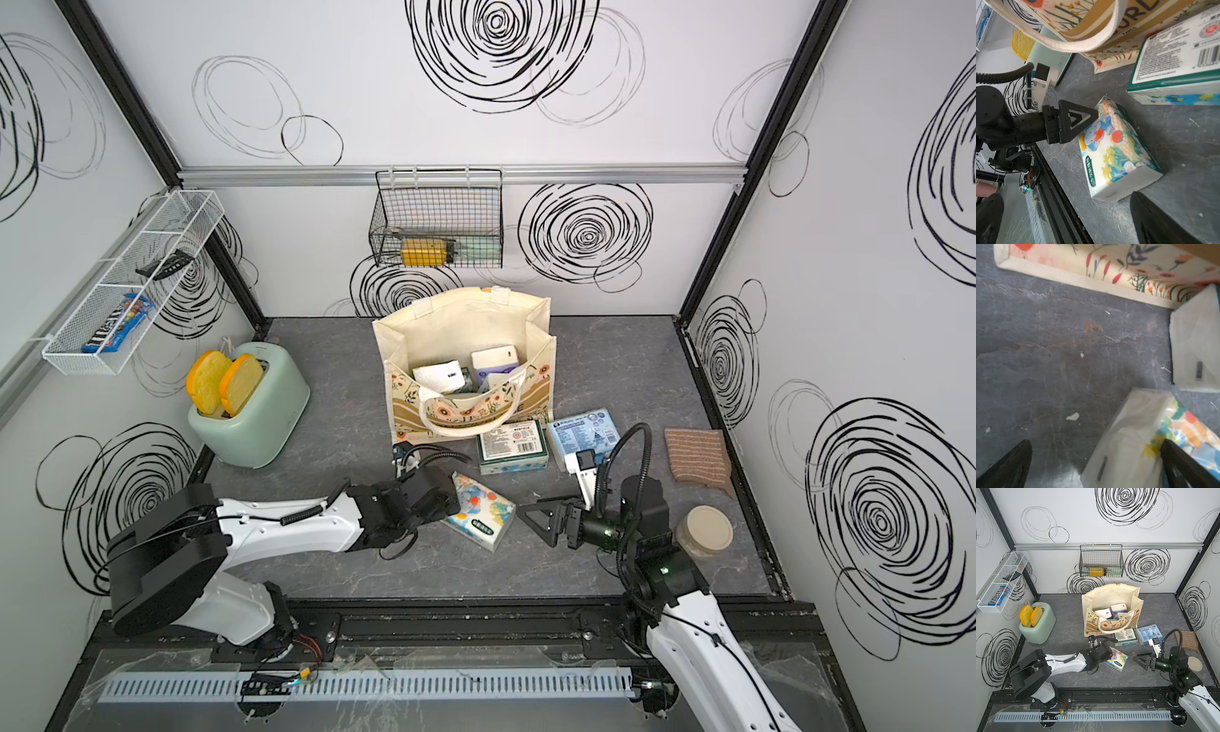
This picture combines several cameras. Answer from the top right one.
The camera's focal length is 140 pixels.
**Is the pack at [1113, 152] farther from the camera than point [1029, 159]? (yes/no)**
No

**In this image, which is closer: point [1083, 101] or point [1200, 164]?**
That would be point [1200, 164].

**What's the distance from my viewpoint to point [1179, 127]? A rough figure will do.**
Its depth is about 8 inches.

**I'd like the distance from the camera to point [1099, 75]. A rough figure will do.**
Maybe 16 inches.

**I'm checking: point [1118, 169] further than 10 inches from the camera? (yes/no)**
No

